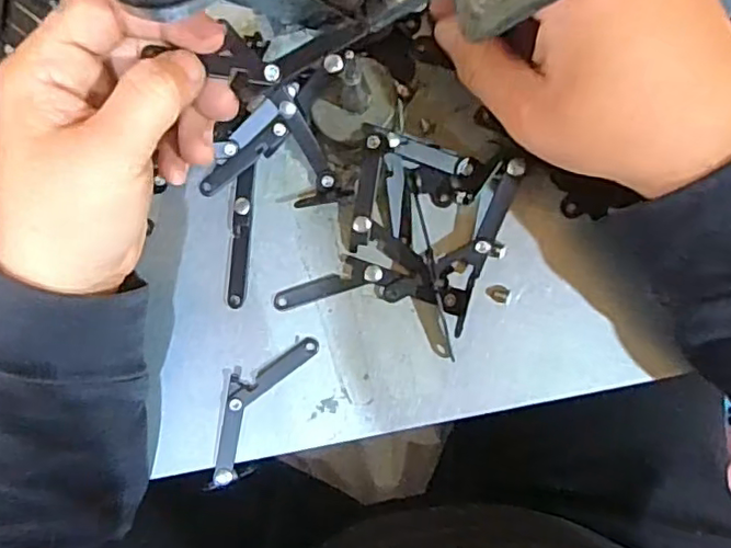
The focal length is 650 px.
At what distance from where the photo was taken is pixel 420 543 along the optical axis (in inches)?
15.57

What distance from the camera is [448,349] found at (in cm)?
30.7

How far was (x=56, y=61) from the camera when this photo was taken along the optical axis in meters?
0.219

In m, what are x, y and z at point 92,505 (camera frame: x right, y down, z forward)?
(-0.120, 0.102, 0.269)

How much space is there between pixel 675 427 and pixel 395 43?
1.035 ft

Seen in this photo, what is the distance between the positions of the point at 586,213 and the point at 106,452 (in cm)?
23.8

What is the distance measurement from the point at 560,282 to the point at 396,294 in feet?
0.241

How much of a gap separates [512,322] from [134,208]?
17.5cm

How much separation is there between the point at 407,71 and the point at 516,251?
0.097 meters

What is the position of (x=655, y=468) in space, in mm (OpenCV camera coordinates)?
(192, 131, 453)

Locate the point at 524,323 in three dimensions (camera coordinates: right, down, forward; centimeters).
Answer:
(7.1, 2.3, 30.5)

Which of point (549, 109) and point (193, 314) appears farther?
point (193, 314)

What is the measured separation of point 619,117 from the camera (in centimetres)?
23.6

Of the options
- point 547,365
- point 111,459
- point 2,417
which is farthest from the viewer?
point 547,365

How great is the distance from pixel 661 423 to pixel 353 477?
283mm

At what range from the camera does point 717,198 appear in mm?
239

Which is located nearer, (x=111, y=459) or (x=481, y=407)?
(x=111, y=459)

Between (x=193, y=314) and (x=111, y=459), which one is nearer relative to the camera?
(x=111, y=459)

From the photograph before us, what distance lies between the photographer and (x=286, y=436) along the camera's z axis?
0.308 m

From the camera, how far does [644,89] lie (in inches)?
9.12

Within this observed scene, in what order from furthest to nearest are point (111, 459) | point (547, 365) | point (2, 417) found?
point (547, 365), point (111, 459), point (2, 417)

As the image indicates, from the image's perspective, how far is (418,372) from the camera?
307mm

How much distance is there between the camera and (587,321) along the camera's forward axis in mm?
306
